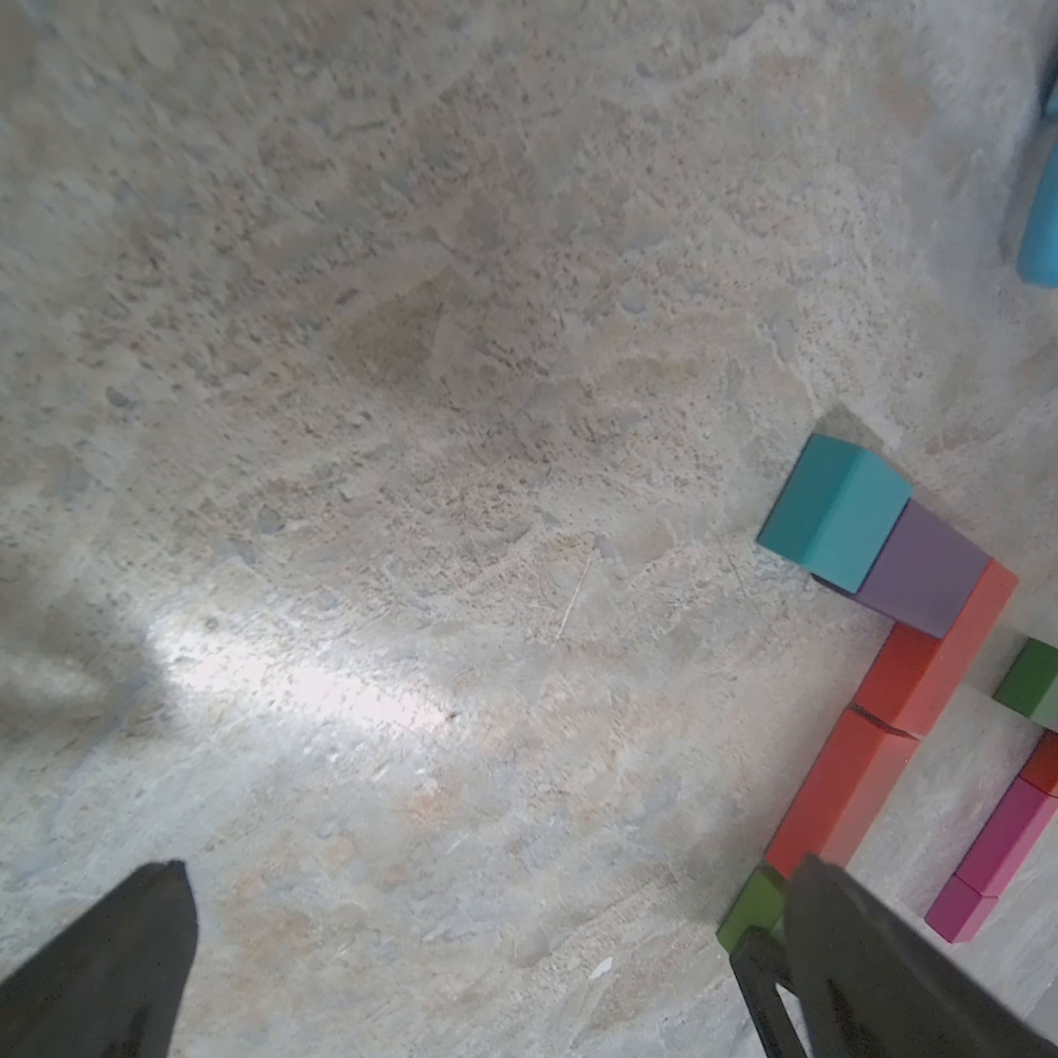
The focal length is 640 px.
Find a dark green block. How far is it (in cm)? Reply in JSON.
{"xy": [1037, 688], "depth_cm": 26.9}
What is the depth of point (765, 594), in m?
0.18
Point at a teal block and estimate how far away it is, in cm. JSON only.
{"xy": [845, 496], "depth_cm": 15.4}
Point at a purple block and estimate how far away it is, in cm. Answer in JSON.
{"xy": [929, 568], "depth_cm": 18.3}
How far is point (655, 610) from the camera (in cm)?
15.7
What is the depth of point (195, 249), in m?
0.09
